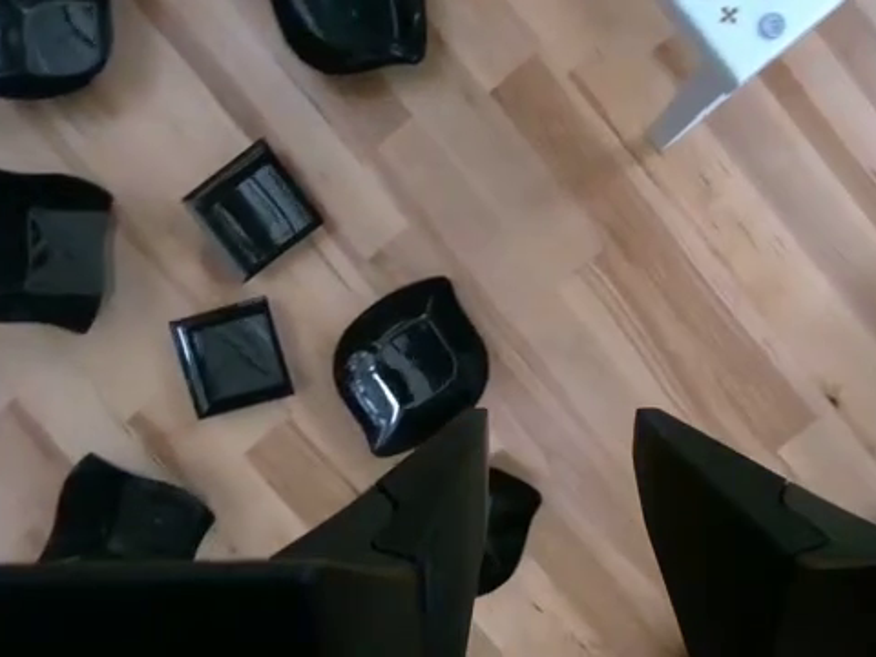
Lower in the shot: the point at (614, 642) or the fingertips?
the point at (614, 642)
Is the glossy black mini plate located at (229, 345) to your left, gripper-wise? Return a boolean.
true
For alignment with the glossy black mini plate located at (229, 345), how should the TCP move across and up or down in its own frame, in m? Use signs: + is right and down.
(-0.188, 0.083)
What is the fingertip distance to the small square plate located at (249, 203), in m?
0.318
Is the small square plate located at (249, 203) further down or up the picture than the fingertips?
up
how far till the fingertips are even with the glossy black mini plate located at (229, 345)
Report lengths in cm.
24.4
